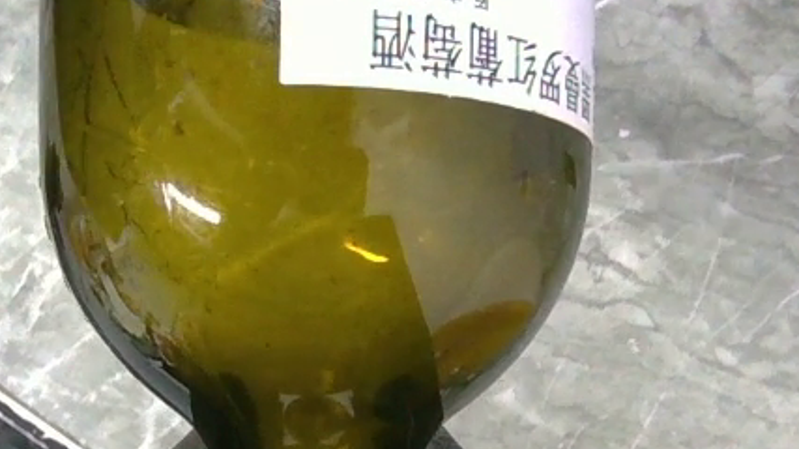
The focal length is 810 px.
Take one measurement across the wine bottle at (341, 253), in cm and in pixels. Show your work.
True size ≈ 6.3 cm
Edge pixels: (60, 253), (573, 253)
Size in pixels = 573 - 60 = 513 px
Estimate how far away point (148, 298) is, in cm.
9.3
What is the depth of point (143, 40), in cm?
8.6
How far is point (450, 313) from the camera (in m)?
0.09
